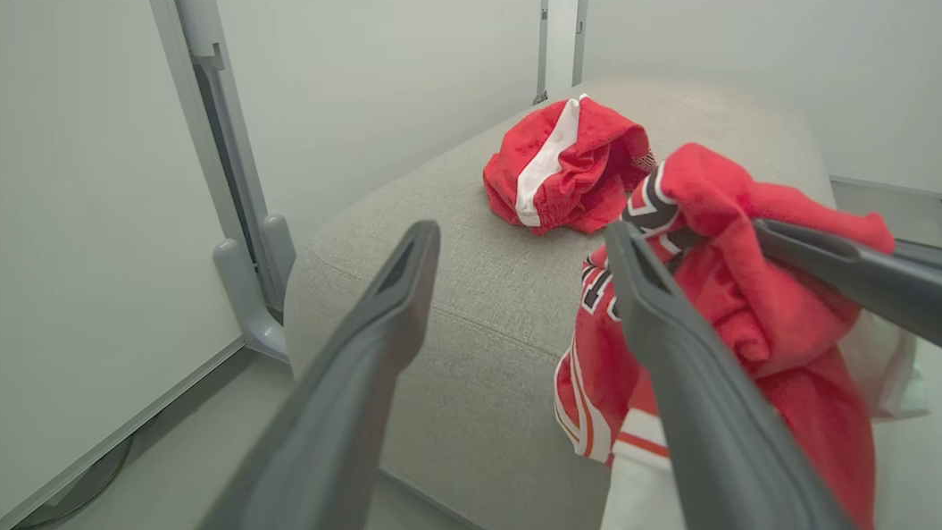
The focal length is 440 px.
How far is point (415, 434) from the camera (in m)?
0.397
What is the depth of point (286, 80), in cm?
66.0
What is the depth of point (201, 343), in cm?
61.9
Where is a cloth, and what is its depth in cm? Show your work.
Position in the image: (574, 159)
Edges: (530, 228), (606, 107)
Apparent span = sqrt((606 - 530)^2 + (228 - 107)^2) = 143 px
Actual span ≈ 12.6 cm
Depth = focal length * actual span / apparent span = 440 * 12.6 / 143 = 38.8 cm
